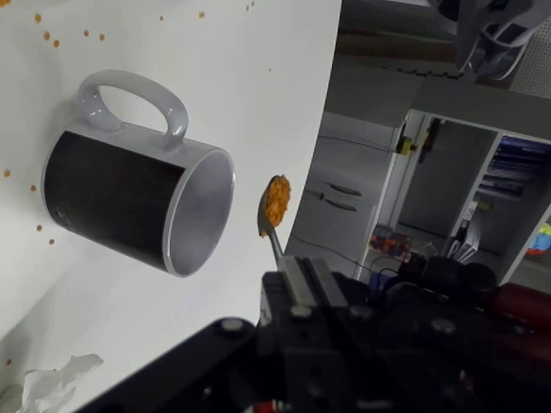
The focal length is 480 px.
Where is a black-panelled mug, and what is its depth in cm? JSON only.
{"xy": [111, 195], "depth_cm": 28.6}
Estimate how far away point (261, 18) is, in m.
0.53
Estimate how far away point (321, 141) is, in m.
2.37
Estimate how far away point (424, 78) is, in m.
2.43
